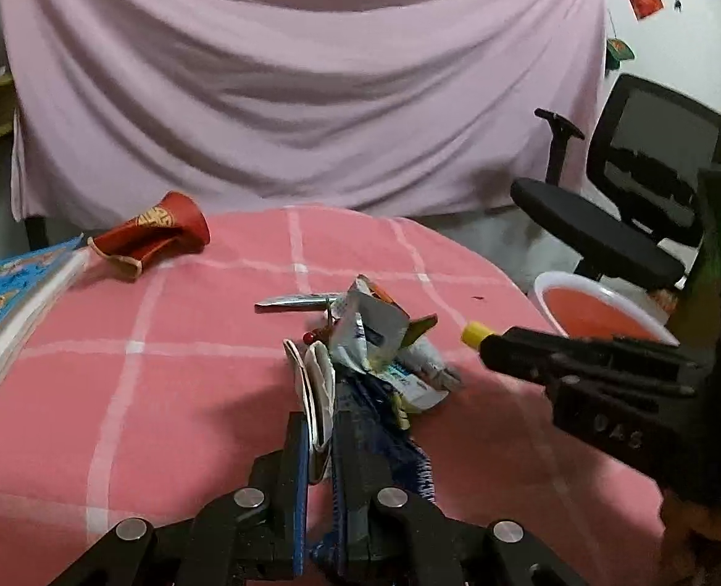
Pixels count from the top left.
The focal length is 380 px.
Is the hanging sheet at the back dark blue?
No, it is a pale pinkish-purple.
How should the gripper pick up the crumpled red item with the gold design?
Close the jaws gently around its narrow middle so it isn't crushed further.
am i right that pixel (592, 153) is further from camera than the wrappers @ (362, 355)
Yep
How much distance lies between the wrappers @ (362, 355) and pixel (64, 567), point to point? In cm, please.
Approx. 14.3cm
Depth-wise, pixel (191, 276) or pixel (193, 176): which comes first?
Pixel (191, 276)
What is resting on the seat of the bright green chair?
The chair is black, and its seat looks empty.
